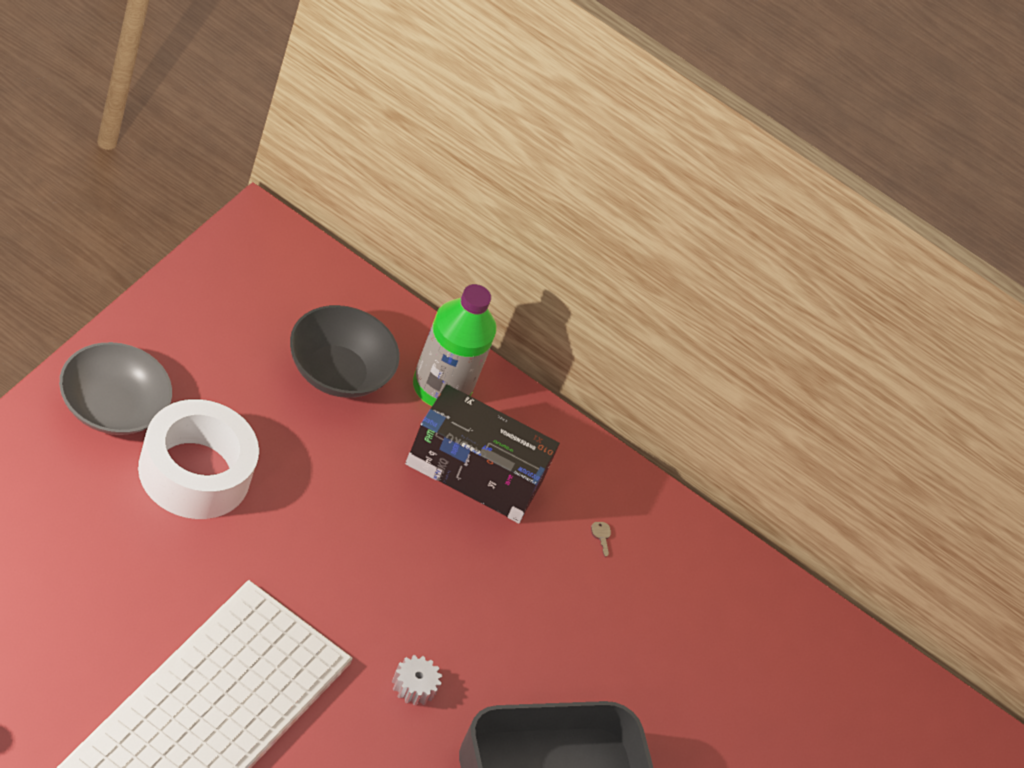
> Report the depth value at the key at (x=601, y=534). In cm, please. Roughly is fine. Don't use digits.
Three hundred one centimetres
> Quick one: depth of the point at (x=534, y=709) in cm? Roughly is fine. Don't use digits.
Two hundred eighty centimetres
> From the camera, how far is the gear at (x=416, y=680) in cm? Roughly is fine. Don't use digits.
Two hundred eighty-two centimetres
